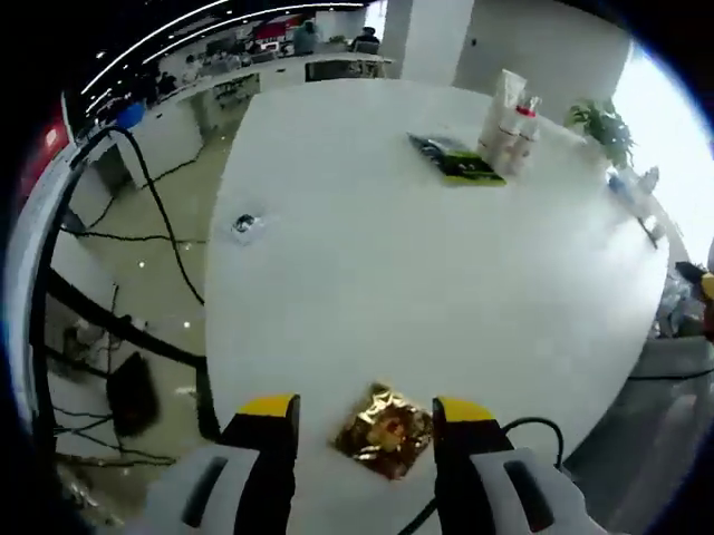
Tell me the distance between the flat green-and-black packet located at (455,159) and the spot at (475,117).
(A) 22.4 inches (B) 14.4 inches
(B)
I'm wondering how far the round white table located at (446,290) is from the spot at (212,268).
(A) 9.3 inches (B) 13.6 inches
(A)
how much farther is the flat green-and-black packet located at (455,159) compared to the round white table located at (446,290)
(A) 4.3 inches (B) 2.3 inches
(A)
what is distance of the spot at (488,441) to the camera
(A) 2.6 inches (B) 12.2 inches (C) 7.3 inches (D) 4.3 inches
(A)
